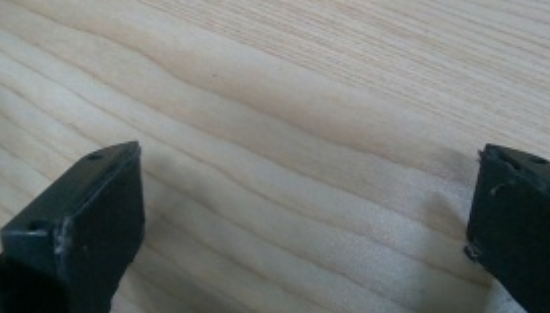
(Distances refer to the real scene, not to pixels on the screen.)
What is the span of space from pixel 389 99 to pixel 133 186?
73 mm

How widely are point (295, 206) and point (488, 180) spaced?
0.043 m

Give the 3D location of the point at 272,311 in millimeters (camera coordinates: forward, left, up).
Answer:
(96, 0, -34)

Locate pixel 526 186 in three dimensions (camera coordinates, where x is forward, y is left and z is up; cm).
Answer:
(7.5, -4.3, -0.5)

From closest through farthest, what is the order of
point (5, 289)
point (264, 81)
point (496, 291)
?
1. point (5, 289)
2. point (496, 291)
3. point (264, 81)

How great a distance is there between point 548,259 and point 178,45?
10.6 centimetres

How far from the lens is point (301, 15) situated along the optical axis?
0.137m

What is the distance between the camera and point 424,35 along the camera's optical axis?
0.437 ft

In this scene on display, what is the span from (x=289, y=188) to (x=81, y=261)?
0.055 metres

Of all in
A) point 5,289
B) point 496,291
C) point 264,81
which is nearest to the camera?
point 5,289

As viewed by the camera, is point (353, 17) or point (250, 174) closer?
point (250, 174)

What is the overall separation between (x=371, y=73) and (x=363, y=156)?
0.027 meters

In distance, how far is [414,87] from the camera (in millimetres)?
124

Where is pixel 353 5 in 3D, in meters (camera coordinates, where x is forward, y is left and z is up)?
(0.139, -0.025, 0.048)

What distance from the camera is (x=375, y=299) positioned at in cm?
9.8

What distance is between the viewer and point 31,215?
6.3 cm

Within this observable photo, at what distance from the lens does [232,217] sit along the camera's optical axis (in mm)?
106

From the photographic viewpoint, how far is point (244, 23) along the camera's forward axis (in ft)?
0.442

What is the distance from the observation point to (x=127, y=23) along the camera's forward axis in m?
0.134

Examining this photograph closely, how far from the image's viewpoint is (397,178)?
0.111 metres

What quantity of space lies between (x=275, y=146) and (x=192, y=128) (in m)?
0.023

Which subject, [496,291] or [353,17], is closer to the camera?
[496,291]

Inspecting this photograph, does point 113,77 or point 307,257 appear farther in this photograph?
point 113,77
